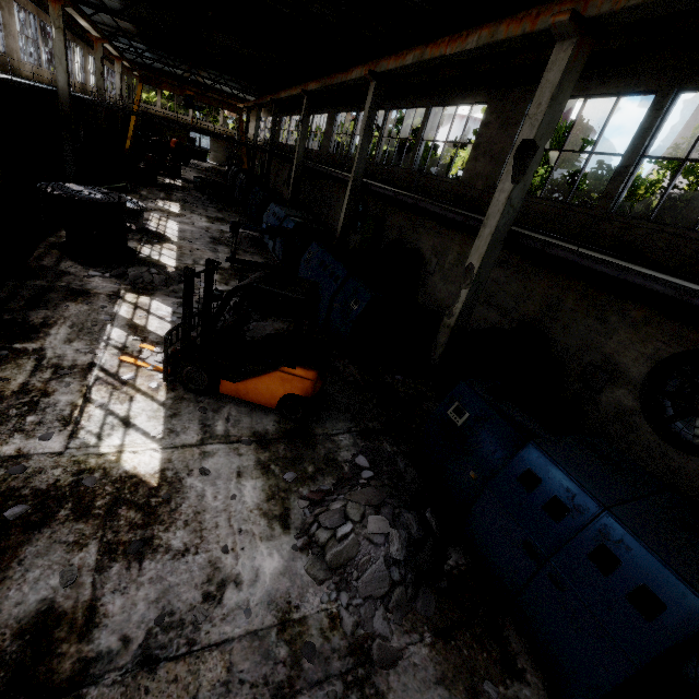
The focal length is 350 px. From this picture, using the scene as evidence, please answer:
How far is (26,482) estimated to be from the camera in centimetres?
430

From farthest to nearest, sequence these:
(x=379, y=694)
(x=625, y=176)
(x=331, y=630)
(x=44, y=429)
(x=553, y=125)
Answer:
(x=625, y=176), (x=553, y=125), (x=44, y=429), (x=331, y=630), (x=379, y=694)

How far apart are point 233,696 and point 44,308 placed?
8.23 meters

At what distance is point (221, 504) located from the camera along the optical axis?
15.4ft

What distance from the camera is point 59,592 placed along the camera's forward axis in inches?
136

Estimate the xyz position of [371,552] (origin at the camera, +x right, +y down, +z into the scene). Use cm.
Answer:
(28, 252, 434)

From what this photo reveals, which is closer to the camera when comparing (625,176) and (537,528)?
(537,528)

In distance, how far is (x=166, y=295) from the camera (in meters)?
9.76

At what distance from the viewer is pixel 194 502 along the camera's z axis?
182 inches

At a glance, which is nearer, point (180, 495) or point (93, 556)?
point (93, 556)

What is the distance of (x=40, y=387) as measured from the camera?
5684 mm

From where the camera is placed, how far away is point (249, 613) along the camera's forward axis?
3682mm

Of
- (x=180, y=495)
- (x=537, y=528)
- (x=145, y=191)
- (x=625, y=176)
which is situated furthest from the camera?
(x=145, y=191)

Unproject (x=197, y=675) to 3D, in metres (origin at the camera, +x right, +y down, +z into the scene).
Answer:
(-1.38, 2.96, 3.17)

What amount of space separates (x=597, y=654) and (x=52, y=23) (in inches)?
1091

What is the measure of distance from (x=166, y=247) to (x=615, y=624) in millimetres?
15276

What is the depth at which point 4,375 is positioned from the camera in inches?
225

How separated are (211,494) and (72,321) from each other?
5524mm

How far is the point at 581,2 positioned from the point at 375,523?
9827mm

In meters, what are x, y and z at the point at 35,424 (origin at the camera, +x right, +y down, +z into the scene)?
(-4.53, 1.08, 5.05)

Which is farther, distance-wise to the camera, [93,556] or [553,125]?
[553,125]

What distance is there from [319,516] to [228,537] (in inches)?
45.6

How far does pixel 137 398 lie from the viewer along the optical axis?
6016mm
